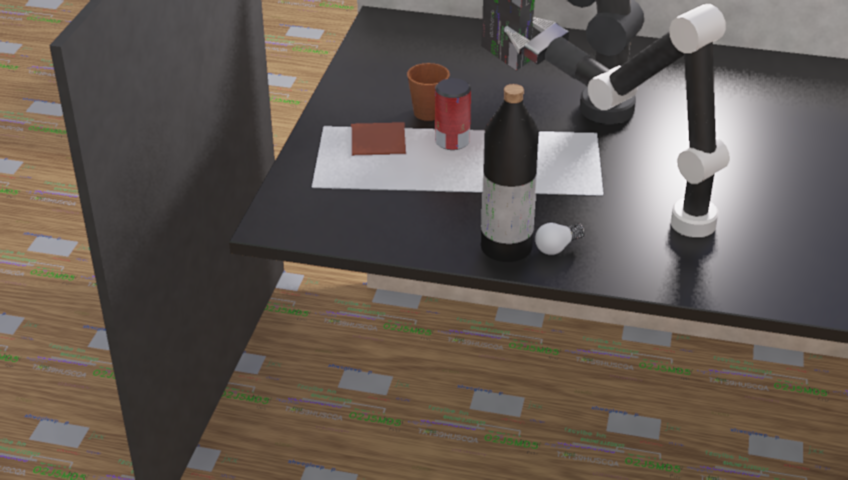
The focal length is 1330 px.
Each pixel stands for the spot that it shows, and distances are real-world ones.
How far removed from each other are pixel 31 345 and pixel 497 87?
4.557 feet

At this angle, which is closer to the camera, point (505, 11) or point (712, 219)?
point (712, 219)

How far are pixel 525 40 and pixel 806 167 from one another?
1.866 ft

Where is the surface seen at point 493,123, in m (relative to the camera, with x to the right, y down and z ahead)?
(0.110, -0.184, 2.102)

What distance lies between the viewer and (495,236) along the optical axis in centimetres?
220.6

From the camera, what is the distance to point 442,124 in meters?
2.460

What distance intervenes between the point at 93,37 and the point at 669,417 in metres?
1.604

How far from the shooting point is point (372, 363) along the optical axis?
322.5 cm

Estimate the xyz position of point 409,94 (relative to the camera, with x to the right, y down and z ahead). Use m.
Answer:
(-0.029, -0.290, 2.653)

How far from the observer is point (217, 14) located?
9.050 ft

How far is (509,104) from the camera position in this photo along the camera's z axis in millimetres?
2076

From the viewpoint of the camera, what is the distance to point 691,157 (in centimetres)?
220.0

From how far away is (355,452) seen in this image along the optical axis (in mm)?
2994

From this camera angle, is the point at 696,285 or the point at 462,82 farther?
the point at 462,82

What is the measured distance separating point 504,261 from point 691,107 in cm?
39.8

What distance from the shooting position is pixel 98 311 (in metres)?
3.378

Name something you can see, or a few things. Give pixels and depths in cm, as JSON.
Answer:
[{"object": "bulb", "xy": [557, 237], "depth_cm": 221.4}, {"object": "cup", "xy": [425, 88], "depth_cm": 252.1}]

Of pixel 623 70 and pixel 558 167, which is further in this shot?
pixel 558 167
